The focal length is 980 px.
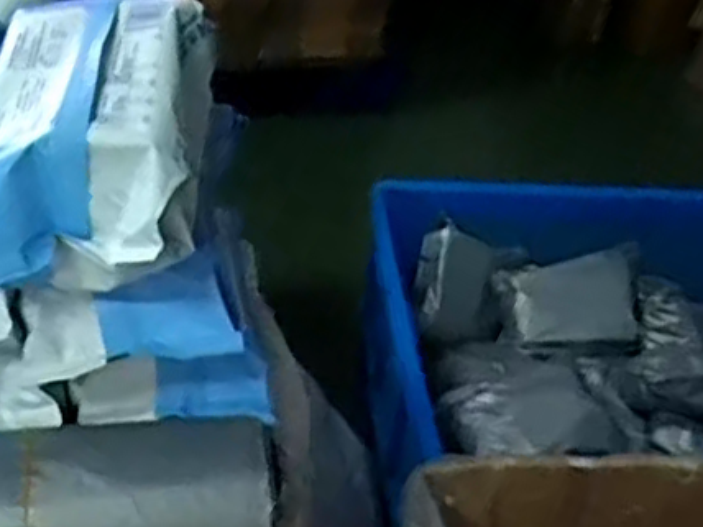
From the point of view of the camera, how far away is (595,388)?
3.800ft

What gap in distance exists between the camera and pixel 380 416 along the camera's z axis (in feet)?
3.986

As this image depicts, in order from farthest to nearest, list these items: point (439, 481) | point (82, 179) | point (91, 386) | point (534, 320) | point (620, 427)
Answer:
point (534, 320) → point (620, 427) → point (439, 481) → point (91, 386) → point (82, 179)

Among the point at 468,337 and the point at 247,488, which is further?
the point at 468,337

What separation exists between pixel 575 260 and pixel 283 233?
1.384 feet

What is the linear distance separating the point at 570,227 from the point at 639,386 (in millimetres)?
253

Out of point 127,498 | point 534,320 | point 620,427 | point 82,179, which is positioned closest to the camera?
point 82,179

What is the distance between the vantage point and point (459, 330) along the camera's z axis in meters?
1.228

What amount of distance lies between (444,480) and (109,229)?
41.1cm

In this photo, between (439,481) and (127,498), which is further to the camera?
(439,481)

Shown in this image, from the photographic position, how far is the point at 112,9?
51.9 centimetres

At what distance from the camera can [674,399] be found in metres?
1.123

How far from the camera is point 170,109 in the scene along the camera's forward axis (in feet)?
1.474

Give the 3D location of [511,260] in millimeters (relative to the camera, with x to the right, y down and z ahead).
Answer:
(206, -3, 1281)

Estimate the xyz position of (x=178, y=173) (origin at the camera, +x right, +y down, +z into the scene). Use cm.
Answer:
(-7.7, -4.0, 43.5)

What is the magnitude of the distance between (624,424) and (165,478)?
0.775 m

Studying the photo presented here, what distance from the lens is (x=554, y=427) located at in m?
1.055

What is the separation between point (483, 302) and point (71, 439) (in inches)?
32.41

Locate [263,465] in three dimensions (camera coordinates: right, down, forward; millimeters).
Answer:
(-45, 103, 496)

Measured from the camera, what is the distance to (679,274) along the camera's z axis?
51.69 inches

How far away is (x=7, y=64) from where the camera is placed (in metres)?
0.479

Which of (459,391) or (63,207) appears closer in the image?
(63,207)

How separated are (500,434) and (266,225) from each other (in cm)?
55.2
